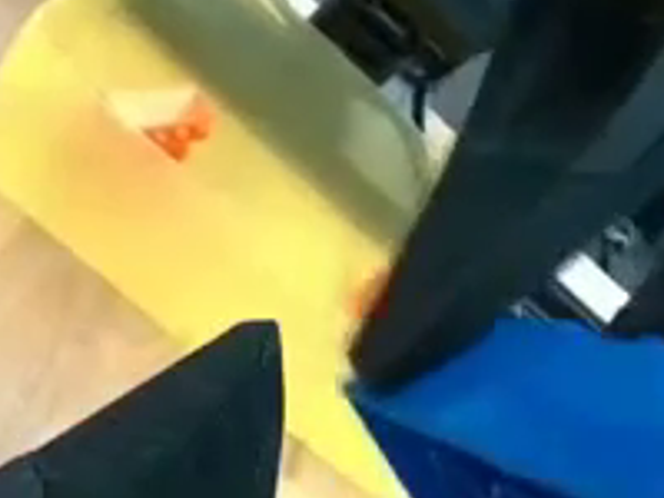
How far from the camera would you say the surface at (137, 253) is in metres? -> 0.413 m
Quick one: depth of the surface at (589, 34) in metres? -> 0.149 m
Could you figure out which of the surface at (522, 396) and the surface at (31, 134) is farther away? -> the surface at (31, 134)
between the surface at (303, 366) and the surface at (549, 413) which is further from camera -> the surface at (303, 366)
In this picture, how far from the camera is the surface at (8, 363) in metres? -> 0.375 m
